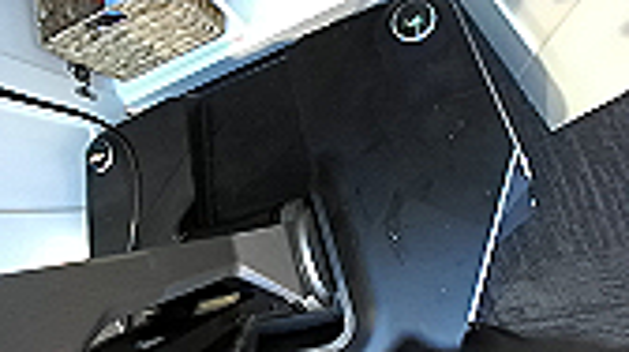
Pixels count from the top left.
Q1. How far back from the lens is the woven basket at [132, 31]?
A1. 0.650 meters.

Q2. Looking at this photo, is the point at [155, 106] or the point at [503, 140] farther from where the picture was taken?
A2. The point at [155, 106].

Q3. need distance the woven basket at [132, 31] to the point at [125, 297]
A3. 0.656 meters.

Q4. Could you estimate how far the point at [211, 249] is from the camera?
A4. 0.233 meters.

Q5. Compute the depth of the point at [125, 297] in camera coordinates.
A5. 0.160 meters.

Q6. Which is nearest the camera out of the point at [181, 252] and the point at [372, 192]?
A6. The point at [181, 252].

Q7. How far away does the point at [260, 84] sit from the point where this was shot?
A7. 0.547 meters.

